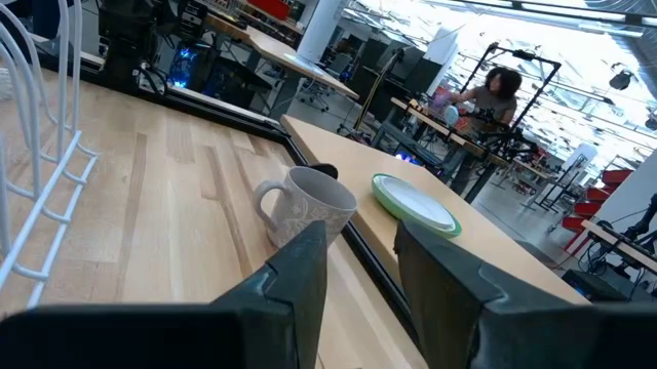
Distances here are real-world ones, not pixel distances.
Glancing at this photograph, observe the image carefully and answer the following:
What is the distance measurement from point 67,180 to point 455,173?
3.395m

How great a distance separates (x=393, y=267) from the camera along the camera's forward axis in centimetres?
55.7

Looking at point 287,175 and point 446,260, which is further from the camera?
point 287,175

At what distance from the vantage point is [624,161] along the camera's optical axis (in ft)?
14.468

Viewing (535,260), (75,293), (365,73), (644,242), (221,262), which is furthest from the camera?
(365,73)

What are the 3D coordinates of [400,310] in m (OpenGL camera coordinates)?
(0.098, -0.168, -0.443)

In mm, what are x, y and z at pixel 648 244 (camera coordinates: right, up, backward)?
(2230, -415, -2292)

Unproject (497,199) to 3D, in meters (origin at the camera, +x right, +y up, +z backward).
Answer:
(2.536, -0.215, -4.947)

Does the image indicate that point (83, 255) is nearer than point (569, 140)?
Yes

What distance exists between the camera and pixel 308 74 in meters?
2.313

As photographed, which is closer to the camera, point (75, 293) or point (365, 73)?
point (75, 293)

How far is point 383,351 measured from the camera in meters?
0.364

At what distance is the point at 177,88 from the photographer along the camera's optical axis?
2.553 feet

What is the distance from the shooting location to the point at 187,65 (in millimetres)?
2984

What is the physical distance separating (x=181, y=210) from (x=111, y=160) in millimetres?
123

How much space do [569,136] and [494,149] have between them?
2.172 m

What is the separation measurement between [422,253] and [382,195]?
681 mm

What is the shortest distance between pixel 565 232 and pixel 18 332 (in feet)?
19.460

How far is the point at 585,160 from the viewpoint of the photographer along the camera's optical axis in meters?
4.607

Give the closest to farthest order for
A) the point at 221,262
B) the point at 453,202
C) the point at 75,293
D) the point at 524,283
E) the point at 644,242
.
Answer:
the point at 524,283 → the point at 75,293 → the point at 221,262 → the point at 453,202 → the point at 644,242

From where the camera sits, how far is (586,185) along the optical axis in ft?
15.302

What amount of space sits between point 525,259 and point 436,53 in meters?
4.432

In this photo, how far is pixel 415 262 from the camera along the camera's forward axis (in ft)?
0.288
